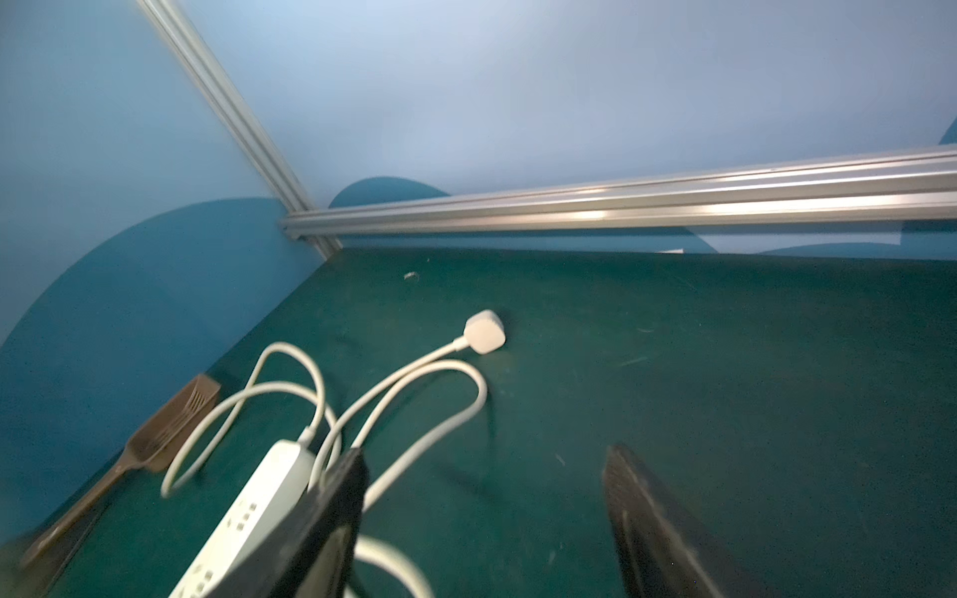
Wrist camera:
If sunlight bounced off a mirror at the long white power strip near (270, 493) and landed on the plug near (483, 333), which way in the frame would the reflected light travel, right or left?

Right

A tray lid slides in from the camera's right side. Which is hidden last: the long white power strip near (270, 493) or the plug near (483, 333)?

The long white power strip

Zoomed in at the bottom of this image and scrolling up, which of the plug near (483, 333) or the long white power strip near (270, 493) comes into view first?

The long white power strip

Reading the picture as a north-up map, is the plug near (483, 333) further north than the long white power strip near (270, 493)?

Yes

